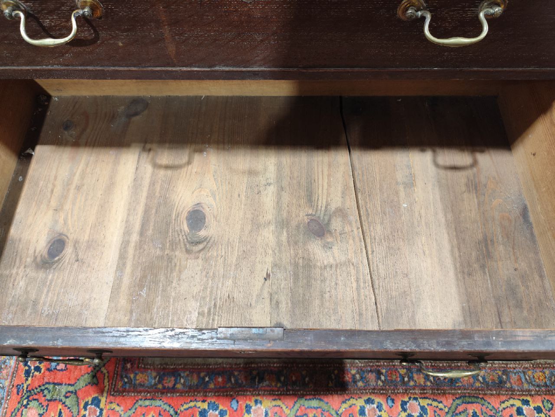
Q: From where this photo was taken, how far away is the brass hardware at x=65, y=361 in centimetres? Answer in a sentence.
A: Its depth is about 63.9 cm.
